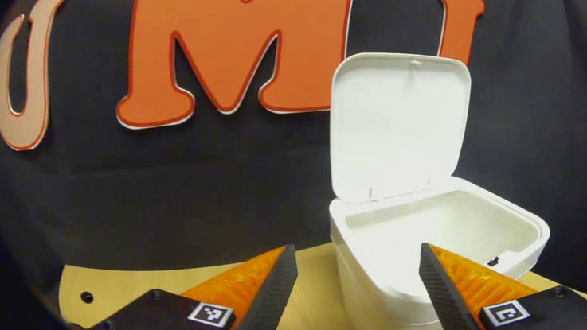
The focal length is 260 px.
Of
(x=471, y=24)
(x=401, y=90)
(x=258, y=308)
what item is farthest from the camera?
(x=471, y=24)

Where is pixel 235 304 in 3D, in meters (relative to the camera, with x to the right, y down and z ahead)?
(-0.029, 0.067, 0.093)

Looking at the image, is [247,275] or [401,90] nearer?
[247,275]

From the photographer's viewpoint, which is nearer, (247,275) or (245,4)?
(247,275)

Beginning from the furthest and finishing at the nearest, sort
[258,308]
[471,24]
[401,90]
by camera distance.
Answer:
1. [471,24]
2. [401,90]
3. [258,308]

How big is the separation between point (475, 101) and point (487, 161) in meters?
0.20

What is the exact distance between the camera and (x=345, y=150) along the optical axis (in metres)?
0.28

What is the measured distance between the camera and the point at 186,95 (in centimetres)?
30.8

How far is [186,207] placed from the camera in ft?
1.26

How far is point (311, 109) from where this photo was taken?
1.209 feet

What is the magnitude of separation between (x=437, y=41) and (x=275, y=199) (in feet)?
1.45

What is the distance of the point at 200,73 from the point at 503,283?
1.204ft

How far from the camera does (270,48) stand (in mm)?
309

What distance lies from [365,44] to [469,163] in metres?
0.49

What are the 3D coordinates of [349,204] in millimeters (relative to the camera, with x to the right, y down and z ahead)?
(66, 56, 300)

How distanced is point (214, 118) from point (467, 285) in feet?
1.12

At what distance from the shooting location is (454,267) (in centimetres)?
10.2

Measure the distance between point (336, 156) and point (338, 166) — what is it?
1.4 cm

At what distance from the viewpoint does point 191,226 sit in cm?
40.5

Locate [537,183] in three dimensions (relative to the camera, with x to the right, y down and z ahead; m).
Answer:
(0.638, 0.080, 0.450)

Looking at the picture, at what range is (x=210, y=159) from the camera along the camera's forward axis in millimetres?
362

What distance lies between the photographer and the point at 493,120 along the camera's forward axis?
1.613ft

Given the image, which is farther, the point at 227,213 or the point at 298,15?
the point at 227,213
